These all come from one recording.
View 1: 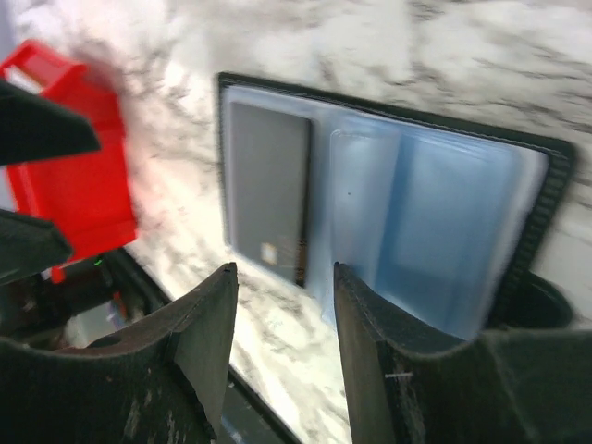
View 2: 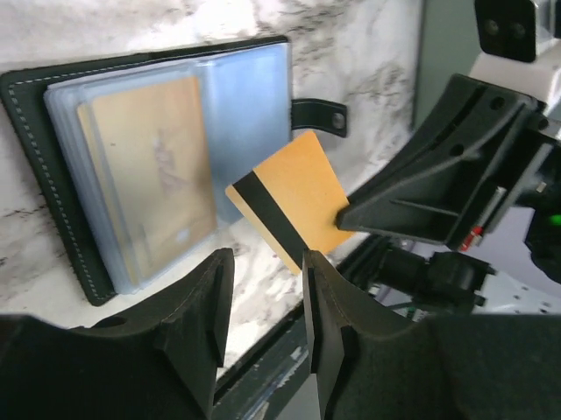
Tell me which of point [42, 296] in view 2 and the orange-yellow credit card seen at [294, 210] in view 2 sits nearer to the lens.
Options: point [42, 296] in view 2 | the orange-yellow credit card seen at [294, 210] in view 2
point [42, 296] in view 2
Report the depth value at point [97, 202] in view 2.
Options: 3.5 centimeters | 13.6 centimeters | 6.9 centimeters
13.6 centimeters
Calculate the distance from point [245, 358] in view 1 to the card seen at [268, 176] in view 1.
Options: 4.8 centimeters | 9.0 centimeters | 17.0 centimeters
17.0 centimeters
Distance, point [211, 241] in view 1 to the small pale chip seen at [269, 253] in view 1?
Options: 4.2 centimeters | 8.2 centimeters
8.2 centimeters
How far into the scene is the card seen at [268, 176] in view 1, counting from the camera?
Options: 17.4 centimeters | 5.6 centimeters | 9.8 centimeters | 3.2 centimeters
17.4 centimeters
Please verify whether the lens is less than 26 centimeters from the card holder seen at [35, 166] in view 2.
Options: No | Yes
Yes
